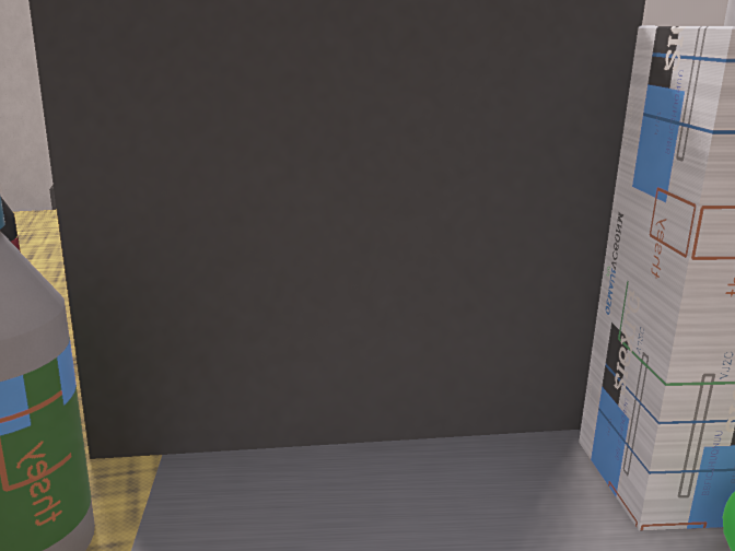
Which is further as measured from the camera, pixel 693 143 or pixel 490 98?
pixel 490 98

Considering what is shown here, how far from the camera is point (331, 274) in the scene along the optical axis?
13.09 inches

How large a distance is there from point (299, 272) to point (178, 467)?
0.114m

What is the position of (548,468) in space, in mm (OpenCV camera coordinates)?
(90, 96, 349)

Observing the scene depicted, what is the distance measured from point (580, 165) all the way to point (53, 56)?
0.237m

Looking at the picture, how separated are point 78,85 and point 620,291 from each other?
25.3 cm

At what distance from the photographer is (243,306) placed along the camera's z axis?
1.087 ft

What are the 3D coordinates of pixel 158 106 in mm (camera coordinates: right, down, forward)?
(-89, -72, 295)

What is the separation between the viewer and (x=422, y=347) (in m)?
0.353

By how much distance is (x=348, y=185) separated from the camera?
319mm

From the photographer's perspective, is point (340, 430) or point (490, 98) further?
point (340, 430)

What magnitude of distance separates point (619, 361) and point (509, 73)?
0.140m

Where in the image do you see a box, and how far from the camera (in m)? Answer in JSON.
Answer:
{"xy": [718, 268], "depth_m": 0.267}

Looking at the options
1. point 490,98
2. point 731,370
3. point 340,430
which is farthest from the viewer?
point 340,430

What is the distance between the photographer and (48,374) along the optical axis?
0.828ft

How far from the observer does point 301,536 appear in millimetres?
298

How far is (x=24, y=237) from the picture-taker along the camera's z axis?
27.42 inches

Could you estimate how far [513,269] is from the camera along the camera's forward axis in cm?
34.6
